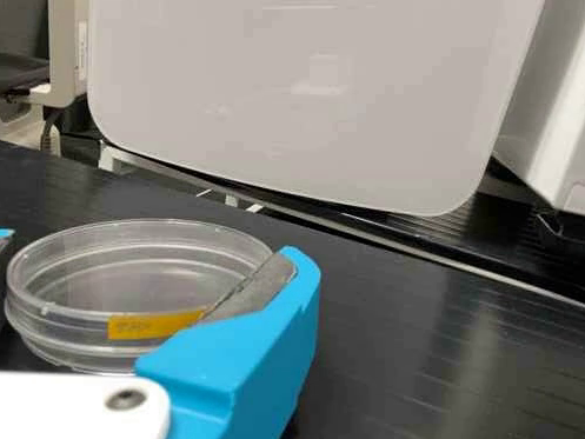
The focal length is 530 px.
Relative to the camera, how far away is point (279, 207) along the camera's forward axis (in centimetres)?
37.4

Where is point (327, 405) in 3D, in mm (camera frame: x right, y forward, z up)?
(12, 177, -62)

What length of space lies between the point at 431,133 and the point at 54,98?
404 millimetres

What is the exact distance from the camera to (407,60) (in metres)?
0.316

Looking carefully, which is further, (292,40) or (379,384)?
(292,40)

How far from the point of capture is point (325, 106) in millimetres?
337

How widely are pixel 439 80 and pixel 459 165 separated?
5.4 cm

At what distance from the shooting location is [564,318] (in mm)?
255

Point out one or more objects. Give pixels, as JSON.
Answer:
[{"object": "dish", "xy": [144, 270]}]

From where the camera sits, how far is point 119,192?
32.2 centimetres

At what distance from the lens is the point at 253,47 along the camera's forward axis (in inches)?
13.11

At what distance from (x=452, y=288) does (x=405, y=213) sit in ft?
0.316

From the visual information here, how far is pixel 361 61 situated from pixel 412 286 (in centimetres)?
14.4

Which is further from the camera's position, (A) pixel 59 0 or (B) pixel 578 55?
(A) pixel 59 0

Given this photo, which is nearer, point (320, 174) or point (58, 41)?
point (320, 174)

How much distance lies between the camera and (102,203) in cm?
30.4

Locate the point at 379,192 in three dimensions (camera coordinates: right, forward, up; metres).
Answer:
(0.057, 0.349, 0.018)

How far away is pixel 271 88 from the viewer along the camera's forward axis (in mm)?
340
